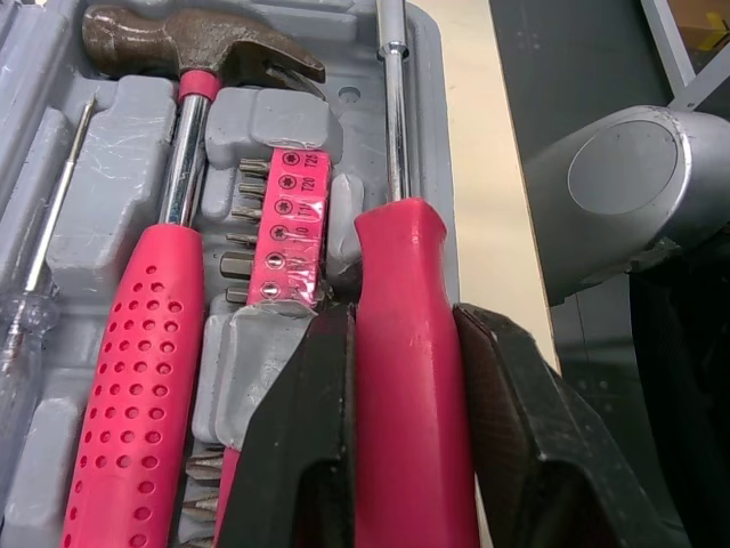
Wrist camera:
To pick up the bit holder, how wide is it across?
1.7 centimetres.
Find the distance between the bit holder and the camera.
11.5 centimetres.
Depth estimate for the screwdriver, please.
8.9 centimetres.
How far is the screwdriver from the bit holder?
4.1 centimetres.
